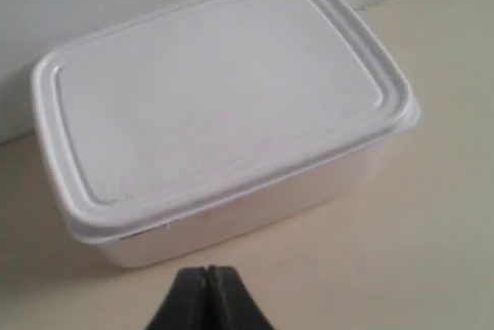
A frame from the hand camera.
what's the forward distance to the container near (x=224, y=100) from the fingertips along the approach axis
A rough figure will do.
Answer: 6 inches more.
